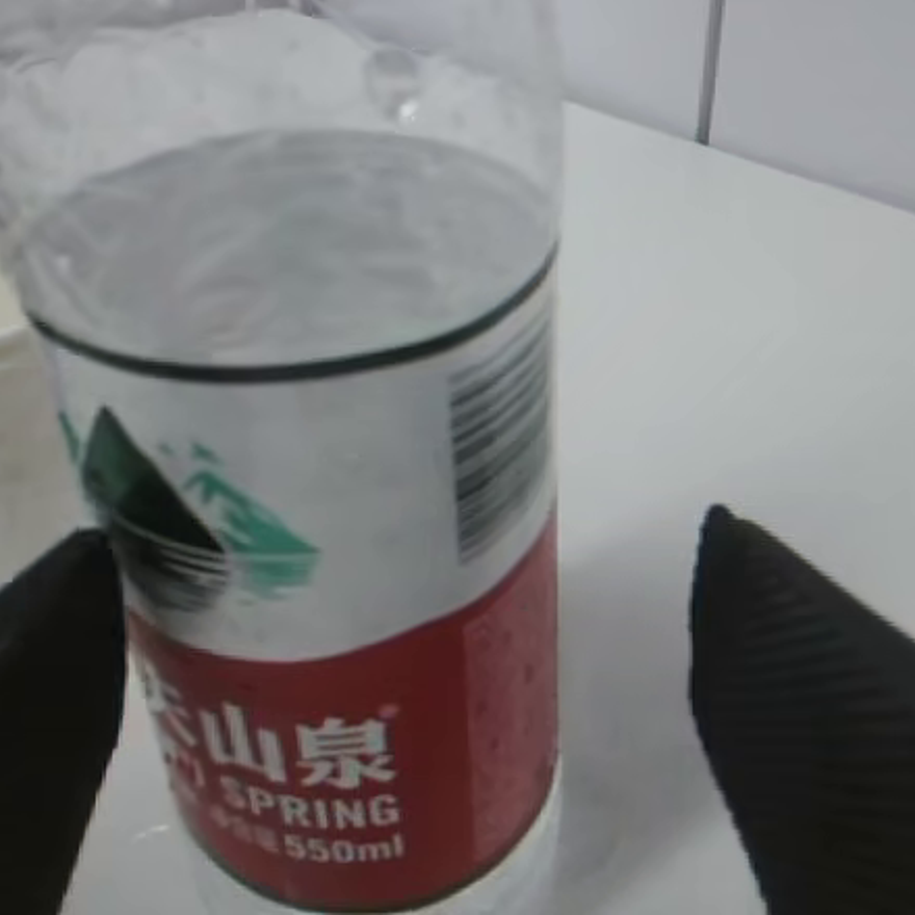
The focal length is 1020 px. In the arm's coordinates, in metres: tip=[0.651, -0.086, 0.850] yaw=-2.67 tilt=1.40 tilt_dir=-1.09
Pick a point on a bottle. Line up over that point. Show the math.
Bottle: pixel (331, 606)
Where the gripper would land: (406, 592)
Error right in the picture ~ -0.008 m
Error up in the picture ~ -0.008 m
Picture right, in the arm's axes = (cos(yaw), sin(yaw)) = (cos(-2.67), sin(-2.67)) = (-0.891, -0.454)
Picture up, in the arm's axes = (-sin(yaw), cos(yaw)) = (0.454, -0.891)
Move = error right * picture right + error up * picture up = -0.008 * (-0.891, -0.454) + (-0.008) * (0.454, -0.891) = (0.003, 0.011) m
New position = tip + move = (0.651, -0.086) + (0.003, 0.011) = (0.654, -0.075) m
Distance to move = sqrt(0.003**2 + 0.011**2) = 0.011 m
Lined up before moving (within 0.02 m)? 0.011 < 0.02, so yes
